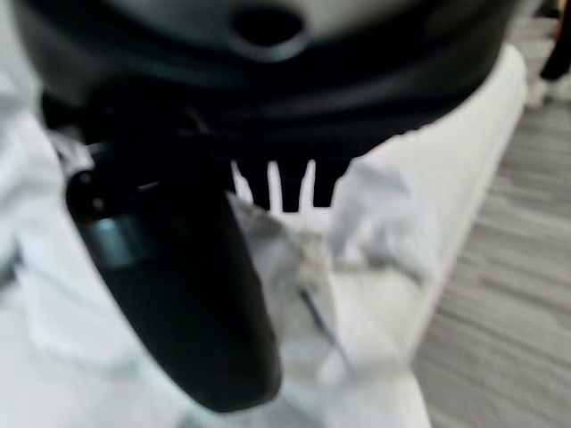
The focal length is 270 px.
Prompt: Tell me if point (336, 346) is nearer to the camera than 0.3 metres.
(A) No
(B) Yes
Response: B

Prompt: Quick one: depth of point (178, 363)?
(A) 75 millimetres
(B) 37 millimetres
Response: A

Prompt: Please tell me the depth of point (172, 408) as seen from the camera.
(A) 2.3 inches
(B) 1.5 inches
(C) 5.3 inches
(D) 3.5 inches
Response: C

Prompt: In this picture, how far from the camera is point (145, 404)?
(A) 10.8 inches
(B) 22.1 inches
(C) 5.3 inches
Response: C

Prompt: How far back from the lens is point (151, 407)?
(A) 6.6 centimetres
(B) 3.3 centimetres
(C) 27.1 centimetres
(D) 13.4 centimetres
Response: D

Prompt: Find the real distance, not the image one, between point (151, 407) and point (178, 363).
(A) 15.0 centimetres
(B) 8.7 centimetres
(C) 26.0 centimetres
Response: B

